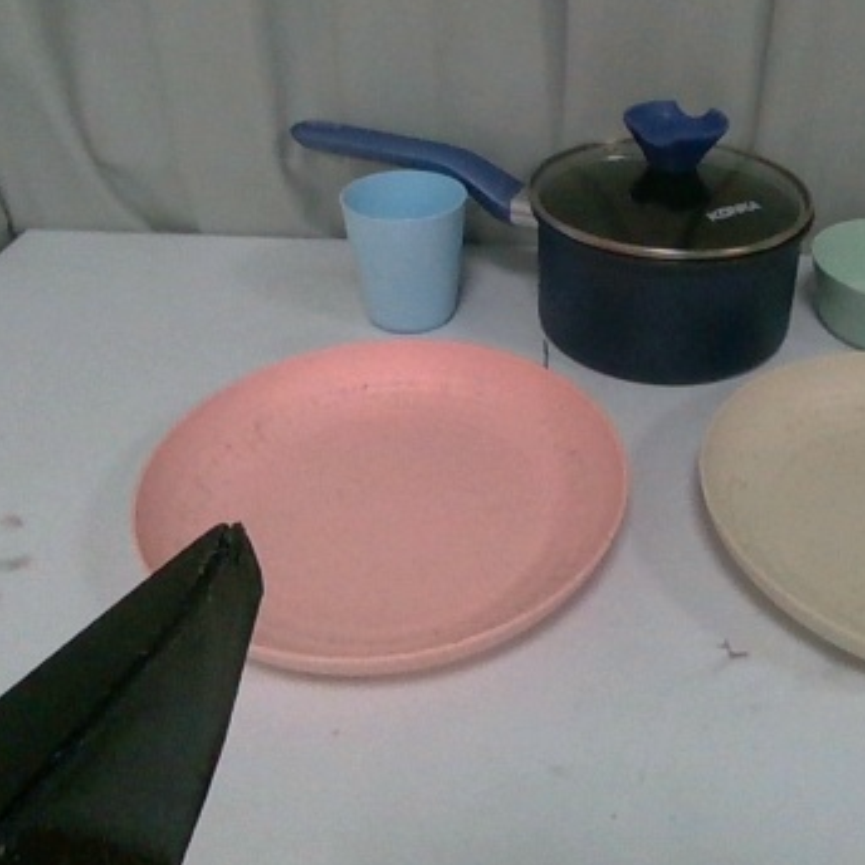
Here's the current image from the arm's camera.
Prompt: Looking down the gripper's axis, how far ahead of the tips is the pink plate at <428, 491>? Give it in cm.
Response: 31.2 centimeters

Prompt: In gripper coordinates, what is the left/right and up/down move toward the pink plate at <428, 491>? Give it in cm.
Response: Left: 7.0 centimeters, down: 25.1 centimeters

